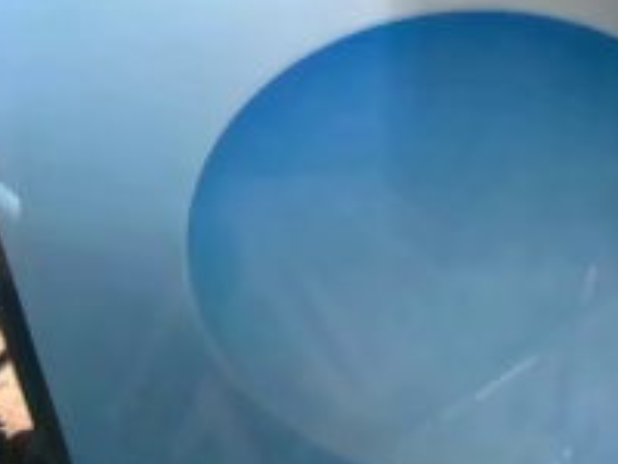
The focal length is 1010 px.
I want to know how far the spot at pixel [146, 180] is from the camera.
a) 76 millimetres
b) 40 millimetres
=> a) 76 millimetres
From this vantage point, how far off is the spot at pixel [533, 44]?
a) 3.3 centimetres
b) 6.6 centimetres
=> b) 6.6 centimetres
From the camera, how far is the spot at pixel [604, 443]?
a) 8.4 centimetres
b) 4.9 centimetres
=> a) 8.4 centimetres
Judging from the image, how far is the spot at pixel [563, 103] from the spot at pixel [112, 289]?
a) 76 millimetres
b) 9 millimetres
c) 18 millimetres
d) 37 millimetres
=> d) 37 millimetres
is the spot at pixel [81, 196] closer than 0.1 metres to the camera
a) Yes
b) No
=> a) Yes
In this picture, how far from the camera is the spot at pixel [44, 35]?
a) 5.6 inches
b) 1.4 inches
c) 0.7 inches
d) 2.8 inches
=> d) 2.8 inches
